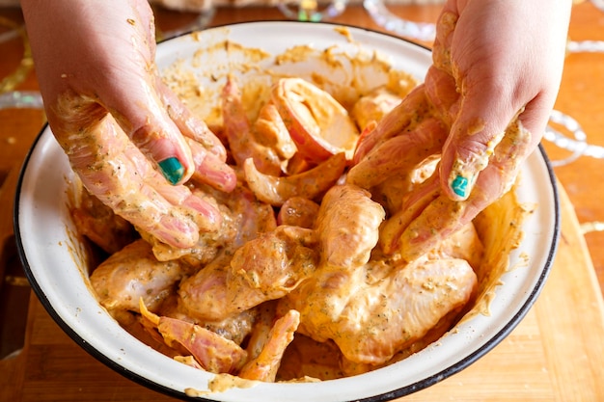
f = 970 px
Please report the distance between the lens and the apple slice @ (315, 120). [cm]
60.6

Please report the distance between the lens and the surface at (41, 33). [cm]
43.6

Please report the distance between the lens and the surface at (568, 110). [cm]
71.5

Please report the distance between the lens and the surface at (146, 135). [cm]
43.0

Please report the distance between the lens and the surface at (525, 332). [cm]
54.4

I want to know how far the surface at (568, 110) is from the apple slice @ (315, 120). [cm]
21.7

